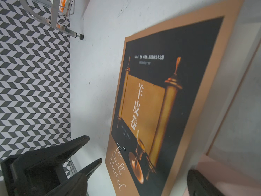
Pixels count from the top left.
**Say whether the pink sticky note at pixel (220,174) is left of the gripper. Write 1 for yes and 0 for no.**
0

